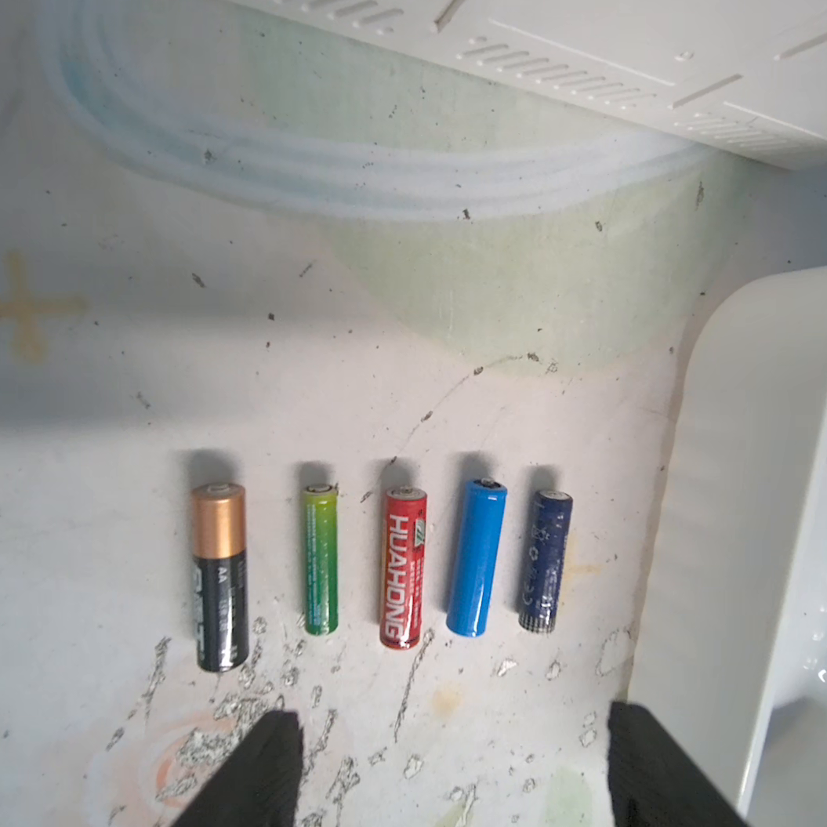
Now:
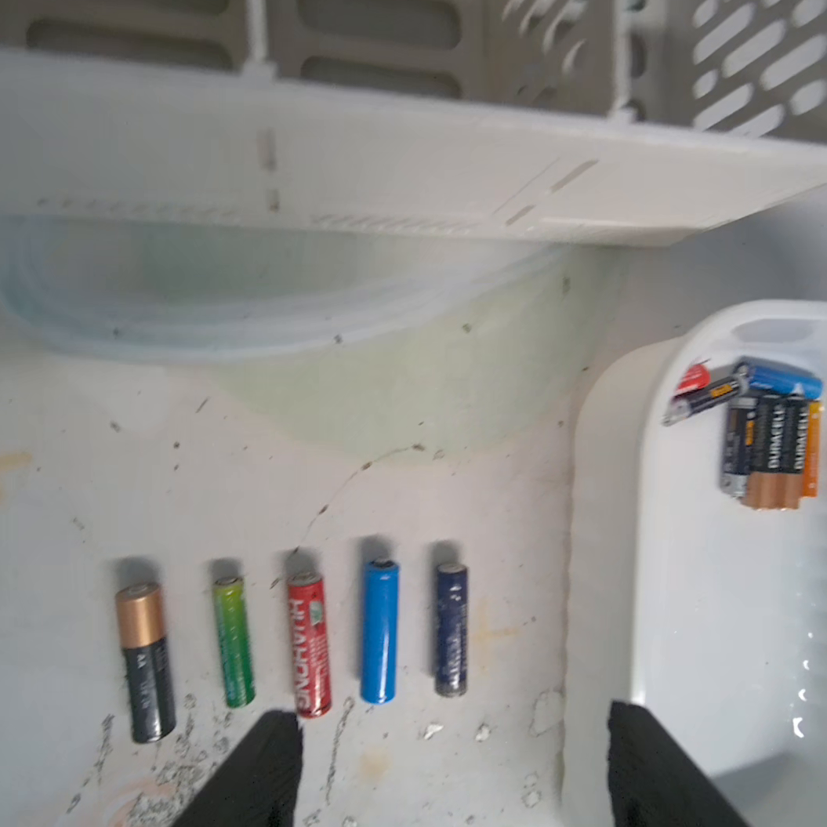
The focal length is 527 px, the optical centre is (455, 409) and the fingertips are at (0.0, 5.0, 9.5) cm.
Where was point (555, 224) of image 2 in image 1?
[729, 113]
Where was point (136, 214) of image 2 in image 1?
out of view
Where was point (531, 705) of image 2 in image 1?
[601, 645]
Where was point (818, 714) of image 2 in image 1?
out of view
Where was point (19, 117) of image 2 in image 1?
out of view
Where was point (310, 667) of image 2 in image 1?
[406, 593]
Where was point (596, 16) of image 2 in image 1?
out of view
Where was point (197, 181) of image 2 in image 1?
out of view
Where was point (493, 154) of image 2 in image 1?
out of view
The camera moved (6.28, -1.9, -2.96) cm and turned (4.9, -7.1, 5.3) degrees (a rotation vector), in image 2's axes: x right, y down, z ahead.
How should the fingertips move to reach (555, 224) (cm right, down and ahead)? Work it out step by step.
Same point in image 1: (729, 113)
Lens distortion: small
Without the rotation = (729, 113) rotated by (-4.9, 7.1, -5.3) degrees = (774, 124)
Disparity in x = 774 - 555 = 219 px
Pixels from centre = 774 - 455 = 319 px
Depth = (focal length * move right - pixels from centre * move ahead) / disparity = (527 * 6.28 - 319 * (-2.96)) / 219 = (3309.56 - (-944.24)) / 219 = 4253.8 / 219 = 19.4 cm
Right of the camera: about 3.7 cm
Down from the camera: about -6.4 cm
Offset = (right, down, depth) - fingertips = (3.7, -6.4, 19.4) - (0.0, 5.0, 9.5) = (3.7, -11.4, 9.9) cm
If I closed now, would that point be between the fingertips? no
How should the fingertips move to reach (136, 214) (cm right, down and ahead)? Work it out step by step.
Same point in image 1: out of view, so can't triangulate
Depth by eye: about 16.8 cm
Right of the camera: about -10.2 cm
Down from the camera: about -5.9 cm
Offset = (right, down, depth) - fingertips = (-10.2, -5.9, 16.8) - (0.0, 5.0, 9.5) = (-10.2, -10.9, 7.3) cm
If I closed now, would that point be between the fingertips? no
